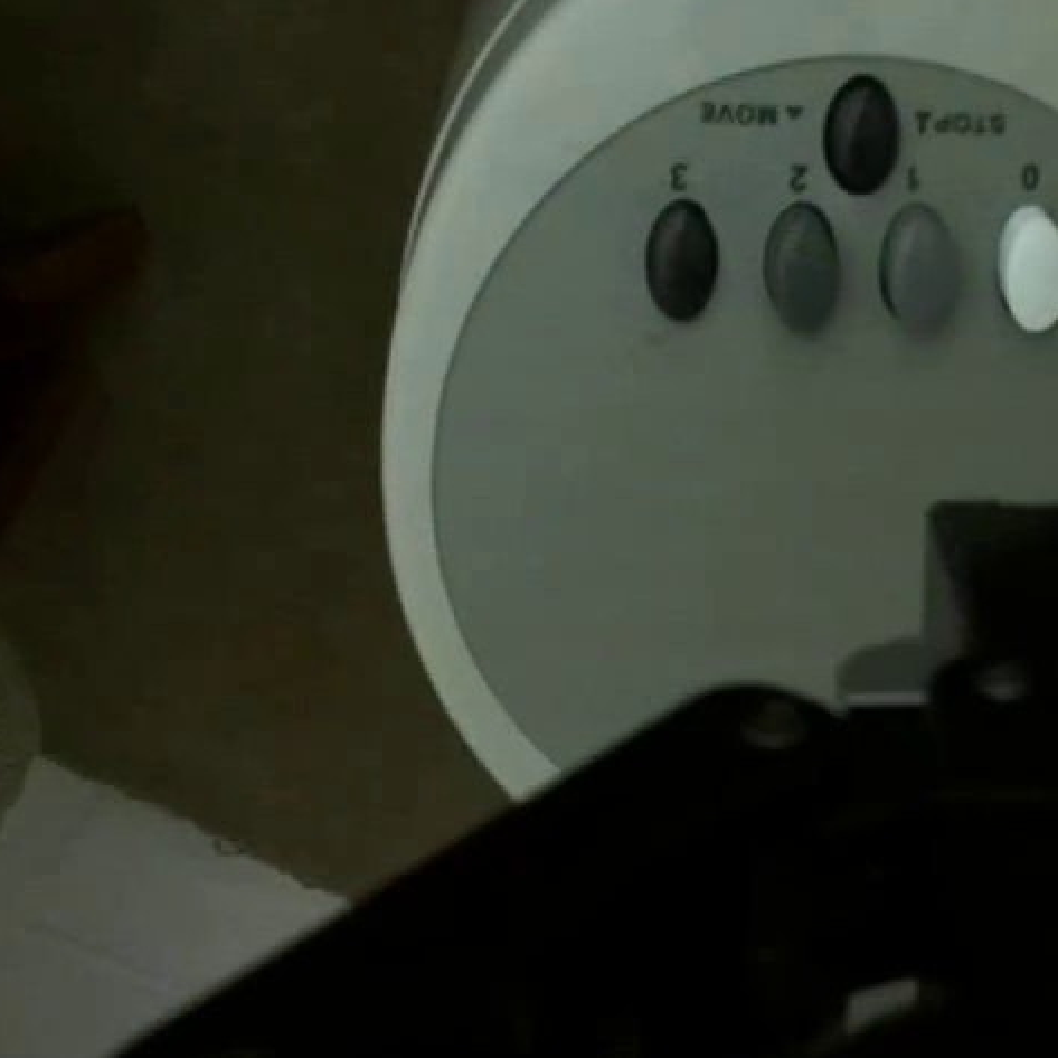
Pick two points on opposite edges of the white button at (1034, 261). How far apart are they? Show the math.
Actual span: about 1.9 cm
Edge pixels: (1034, 206), (1034, 332)
Span in the image = 332 - 206 = 126 px
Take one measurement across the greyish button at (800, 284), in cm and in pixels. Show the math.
Actual span: about 2.0 cm
Edge pixels: (800, 202), (800, 332)
Span in the image = 332 - 202 = 130 px
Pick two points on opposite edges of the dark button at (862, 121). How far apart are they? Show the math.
Actual span: about 1.7 cm
Edge pixels: (862, 77), (862, 193)
Span in the image = 193 - 77 = 116 px
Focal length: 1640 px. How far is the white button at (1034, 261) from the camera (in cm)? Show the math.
Distance = focal length * actual span / span in the image = 1640 * 1.9 / 126 = 24.7 cm
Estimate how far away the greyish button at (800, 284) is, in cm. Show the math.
Distance = focal length * actual span / span in the image = 1640 * 2.0 / 130 = 25.2 cm
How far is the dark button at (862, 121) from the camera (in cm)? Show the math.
Distance = focal length * actual span / span in the image = 1640 * 1.7 / 116 = 24.0 cm
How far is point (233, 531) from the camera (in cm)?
112.4
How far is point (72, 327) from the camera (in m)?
1.00
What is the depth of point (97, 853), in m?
1.24
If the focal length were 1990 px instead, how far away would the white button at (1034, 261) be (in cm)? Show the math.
Distance = focal length * actual span / span in the image = 1990 * 1.9 / 126 = 30.0 cm
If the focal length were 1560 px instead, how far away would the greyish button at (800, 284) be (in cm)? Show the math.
Distance = focal length * actual span / span in the image = 1560 * 2.0 / 130 = 24.0 cm
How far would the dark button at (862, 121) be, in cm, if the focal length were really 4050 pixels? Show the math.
Distance = focal length * actual span / span in the image = 4050 * 1.7 / 116 = 59.4 cm
